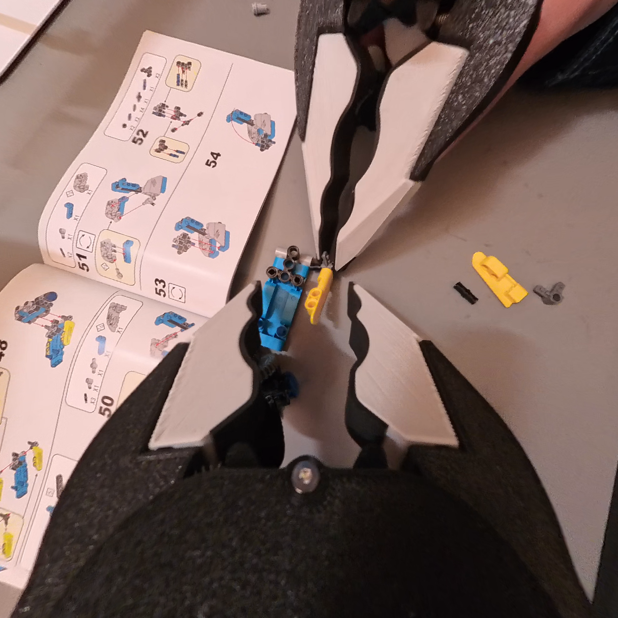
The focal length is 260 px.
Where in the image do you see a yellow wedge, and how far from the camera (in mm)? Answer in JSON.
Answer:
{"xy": [498, 279], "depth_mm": 165}

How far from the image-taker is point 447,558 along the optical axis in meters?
0.042

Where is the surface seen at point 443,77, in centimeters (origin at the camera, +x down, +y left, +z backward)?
(-8.2, -4.7, -9.2)

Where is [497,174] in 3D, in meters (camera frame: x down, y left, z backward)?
(-0.091, -0.127, -0.176)

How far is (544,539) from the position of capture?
4.7 cm

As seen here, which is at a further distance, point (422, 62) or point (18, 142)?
point (18, 142)

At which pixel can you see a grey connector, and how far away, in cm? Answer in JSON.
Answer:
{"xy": [551, 293], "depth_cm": 16.1}

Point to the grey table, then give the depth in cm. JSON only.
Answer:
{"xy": [501, 207], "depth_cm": 17.3}

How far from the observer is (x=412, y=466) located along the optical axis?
62 mm

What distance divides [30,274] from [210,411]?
179 mm

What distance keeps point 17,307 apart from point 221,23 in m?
0.237

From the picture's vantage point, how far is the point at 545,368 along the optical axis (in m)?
0.163

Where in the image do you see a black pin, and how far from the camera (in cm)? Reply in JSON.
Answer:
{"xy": [464, 293], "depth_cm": 16.4}

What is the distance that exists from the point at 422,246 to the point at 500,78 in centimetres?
9.4

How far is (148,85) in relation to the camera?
0.184m

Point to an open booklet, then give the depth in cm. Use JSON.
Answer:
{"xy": [160, 187], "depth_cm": 16.8}

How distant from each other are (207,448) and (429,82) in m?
0.138

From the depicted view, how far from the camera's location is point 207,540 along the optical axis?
0.043m

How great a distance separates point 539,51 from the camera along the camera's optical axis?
4.21 inches

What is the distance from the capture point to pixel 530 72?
17.7 centimetres

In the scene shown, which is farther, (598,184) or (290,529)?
(598,184)
